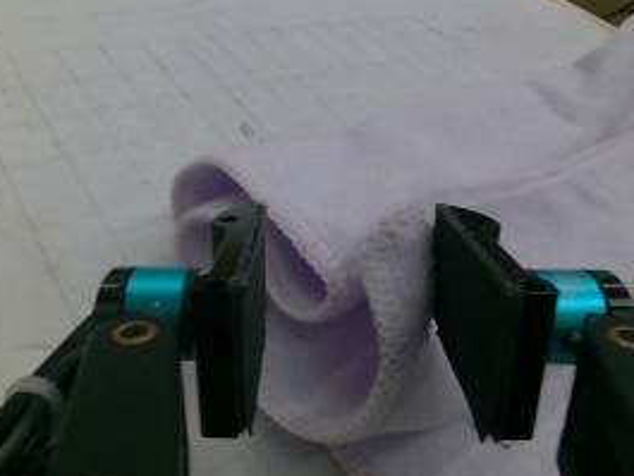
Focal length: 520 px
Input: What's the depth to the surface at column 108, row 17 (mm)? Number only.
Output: 254
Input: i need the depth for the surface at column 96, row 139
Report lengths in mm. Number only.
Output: 189
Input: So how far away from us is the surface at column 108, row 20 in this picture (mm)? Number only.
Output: 253
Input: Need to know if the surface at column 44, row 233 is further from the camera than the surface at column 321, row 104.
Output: No
